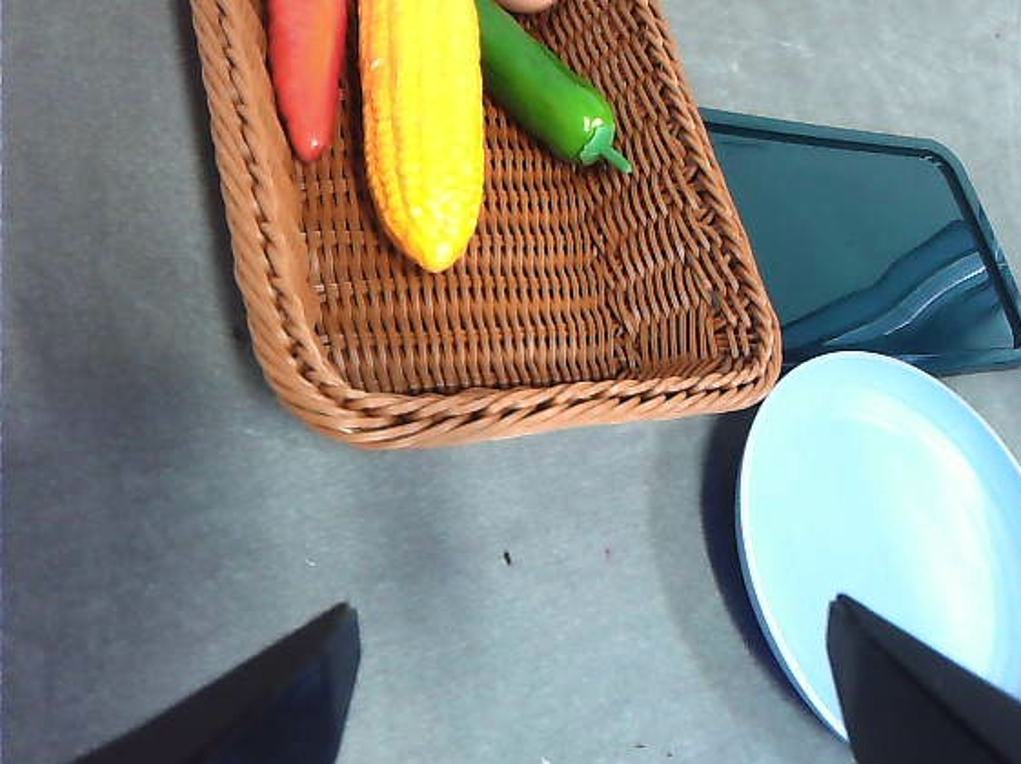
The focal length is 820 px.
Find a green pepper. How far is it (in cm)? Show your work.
Pixel: (541, 88)
Endpoints: (516, 119), (564, 64)
Size in the image = √((564 - 516)² + (119 - 64)²) = 73 px
Physical size ≈ 3.1 cm
Distance from the camera = focal length · physical size / size in the image = 820 · 3.1 / 73 = 34.8 cm
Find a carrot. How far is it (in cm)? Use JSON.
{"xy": [306, 57], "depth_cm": 31.1}
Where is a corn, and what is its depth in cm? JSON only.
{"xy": [423, 113], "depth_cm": 30.1}
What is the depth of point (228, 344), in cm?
29.5
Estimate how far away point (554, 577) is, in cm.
31.9
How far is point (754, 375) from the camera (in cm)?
31.4
